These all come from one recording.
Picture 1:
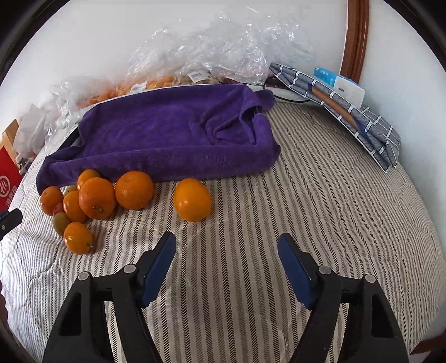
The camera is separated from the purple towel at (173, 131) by 22.7 centimetres.
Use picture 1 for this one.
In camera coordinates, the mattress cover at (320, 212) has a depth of 15.4 centimetres.
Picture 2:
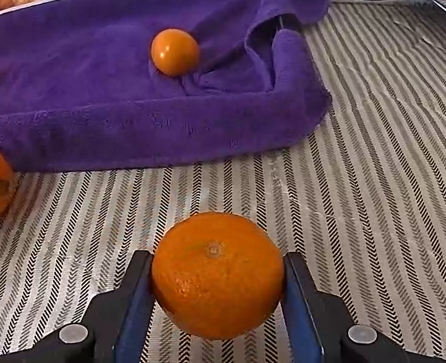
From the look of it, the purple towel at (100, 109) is 18.4 centimetres from the camera.
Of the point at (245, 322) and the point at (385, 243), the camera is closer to the point at (245, 322).
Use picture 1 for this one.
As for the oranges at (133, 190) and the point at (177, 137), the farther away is the point at (177, 137).
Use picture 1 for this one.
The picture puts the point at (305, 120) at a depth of 27.4 centimetres.
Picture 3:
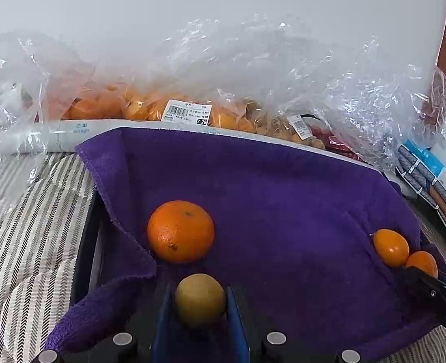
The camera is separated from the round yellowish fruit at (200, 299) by 10.2 centimetres.
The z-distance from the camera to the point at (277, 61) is 34.5 centimetres.
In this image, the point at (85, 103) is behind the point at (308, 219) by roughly 4.2 centimetres.
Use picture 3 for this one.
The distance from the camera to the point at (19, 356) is 7.4 centimetres.
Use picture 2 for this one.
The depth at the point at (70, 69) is 28.5 centimetres.
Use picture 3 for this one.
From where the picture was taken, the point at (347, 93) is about 34.3 centimetres away.
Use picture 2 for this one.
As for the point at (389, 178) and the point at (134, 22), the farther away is the point at (134, 22).
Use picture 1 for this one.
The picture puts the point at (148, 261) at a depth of 7.7 centimetres.
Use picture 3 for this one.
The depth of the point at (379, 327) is 14.1 centimetres.
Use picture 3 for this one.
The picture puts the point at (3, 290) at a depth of 10.0 centimetres.
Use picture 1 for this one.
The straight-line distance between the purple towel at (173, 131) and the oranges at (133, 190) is 12.1 centimetres.
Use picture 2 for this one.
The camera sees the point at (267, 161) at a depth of 19.9 centimetres.
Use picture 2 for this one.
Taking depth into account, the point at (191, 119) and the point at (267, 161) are 4.6 centimetres apart.
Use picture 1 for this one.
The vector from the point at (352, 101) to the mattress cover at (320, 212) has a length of 31.5 centimetres.
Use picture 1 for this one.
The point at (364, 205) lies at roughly 15.7 centimetres from the camera.
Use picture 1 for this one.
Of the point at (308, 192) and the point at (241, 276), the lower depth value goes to the point at (241, 276).
